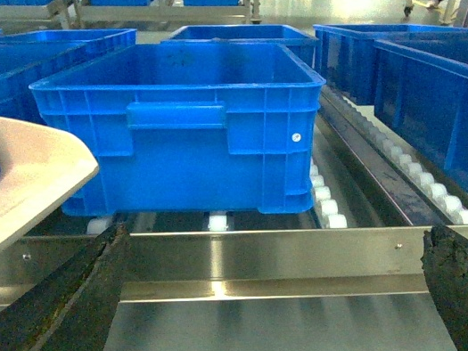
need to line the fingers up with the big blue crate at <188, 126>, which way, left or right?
left
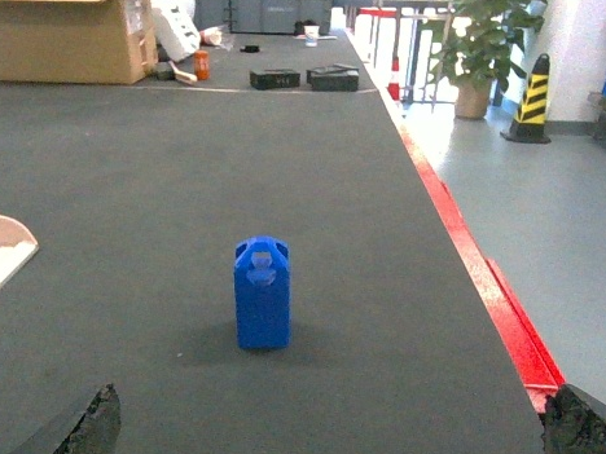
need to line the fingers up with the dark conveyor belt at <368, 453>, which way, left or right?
right
